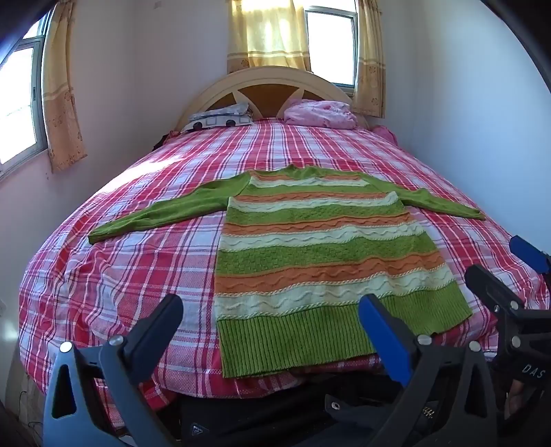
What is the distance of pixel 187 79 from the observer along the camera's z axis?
1527 millimetres

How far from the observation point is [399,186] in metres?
0.551

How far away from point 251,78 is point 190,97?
0.625m

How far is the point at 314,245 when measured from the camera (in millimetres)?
337

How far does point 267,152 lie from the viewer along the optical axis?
31.88 inches

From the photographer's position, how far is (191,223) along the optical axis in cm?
42.3

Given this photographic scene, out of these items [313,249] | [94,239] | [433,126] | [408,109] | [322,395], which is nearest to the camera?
[322,395]

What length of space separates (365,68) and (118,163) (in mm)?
2452

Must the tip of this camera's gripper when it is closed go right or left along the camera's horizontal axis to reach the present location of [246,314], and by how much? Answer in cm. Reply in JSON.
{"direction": "left", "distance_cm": 2.9}

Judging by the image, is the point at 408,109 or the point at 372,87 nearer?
the point at 372,87

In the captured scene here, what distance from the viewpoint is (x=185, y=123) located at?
1.759 m

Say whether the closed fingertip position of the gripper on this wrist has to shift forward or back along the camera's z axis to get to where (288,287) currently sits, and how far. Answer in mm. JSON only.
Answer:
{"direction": "forward", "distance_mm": 146}

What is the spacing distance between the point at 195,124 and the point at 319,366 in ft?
5.784

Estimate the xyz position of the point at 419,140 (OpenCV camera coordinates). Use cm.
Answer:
(162.0, -101.7, 167.8)

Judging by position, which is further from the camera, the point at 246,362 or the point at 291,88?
the point at 291,88

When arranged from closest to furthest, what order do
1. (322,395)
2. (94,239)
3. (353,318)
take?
1. (322,395)
2. (353,318)
3. (94,239)

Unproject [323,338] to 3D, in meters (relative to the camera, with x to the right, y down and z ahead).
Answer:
(0.065, 0.125, 0.224)

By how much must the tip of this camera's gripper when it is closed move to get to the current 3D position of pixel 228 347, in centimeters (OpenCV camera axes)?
(-4.8, 9.9, 9.0)

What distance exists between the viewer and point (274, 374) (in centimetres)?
19.8

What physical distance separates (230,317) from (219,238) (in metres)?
0.167

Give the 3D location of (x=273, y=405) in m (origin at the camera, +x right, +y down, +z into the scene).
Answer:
(0.005, 0.200, 0.187)

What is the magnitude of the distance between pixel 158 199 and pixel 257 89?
1.628 m

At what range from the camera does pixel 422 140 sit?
1620 millimetres

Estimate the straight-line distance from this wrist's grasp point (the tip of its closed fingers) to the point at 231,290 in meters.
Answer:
0.165

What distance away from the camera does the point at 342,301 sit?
10.24 inches

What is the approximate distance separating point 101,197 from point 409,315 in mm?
900

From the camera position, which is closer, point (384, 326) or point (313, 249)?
point (384, 326)
